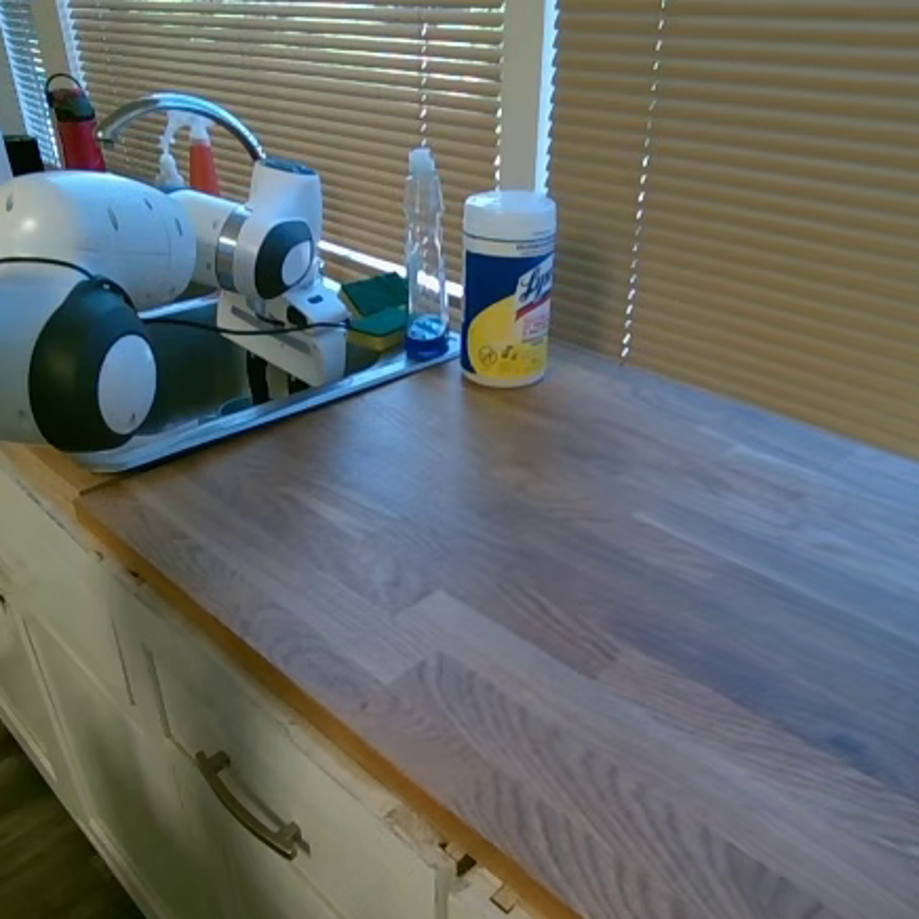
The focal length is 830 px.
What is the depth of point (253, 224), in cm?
86.9
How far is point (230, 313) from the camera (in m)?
1.081
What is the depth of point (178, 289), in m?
0.692
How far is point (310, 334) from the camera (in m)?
0.985
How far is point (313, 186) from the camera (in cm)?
92.8
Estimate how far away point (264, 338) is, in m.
1.061
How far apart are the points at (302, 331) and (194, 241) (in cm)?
30.8
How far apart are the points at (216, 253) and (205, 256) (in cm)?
1.3
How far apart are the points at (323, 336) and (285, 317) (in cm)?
5.0
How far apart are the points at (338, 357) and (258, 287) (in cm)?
16.2
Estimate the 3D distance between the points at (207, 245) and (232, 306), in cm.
20.4
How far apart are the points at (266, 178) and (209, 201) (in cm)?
6.7
